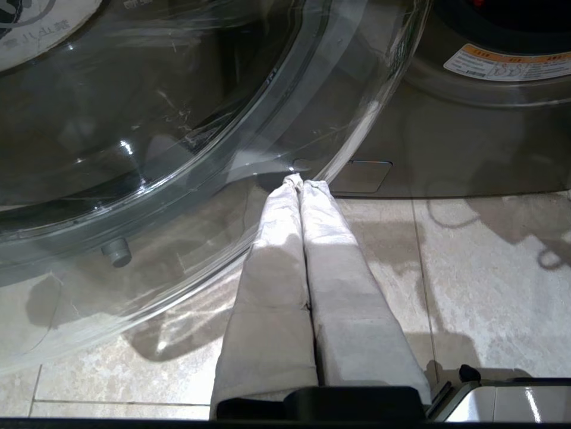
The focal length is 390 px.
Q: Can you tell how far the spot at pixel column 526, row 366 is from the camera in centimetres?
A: 67.7 cm.
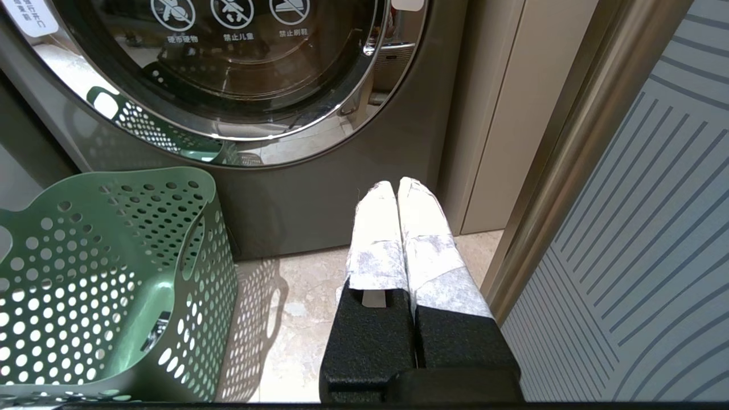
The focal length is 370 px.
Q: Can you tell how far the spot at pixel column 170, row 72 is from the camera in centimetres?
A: 52.4 cm.
